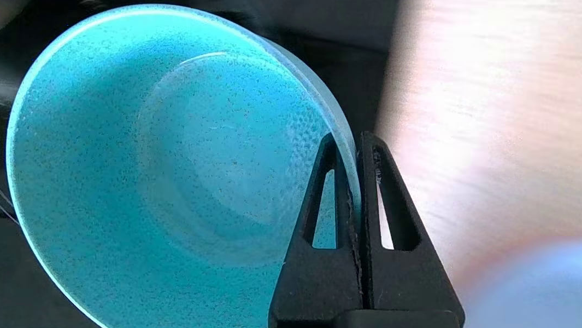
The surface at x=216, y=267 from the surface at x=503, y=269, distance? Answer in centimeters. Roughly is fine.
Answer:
17
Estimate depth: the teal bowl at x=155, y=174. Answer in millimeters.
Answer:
181
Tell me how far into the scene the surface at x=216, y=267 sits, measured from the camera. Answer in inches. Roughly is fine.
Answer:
7
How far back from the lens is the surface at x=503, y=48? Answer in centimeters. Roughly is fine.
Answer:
20
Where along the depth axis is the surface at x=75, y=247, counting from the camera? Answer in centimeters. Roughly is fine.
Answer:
15
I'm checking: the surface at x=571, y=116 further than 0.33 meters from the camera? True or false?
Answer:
False.
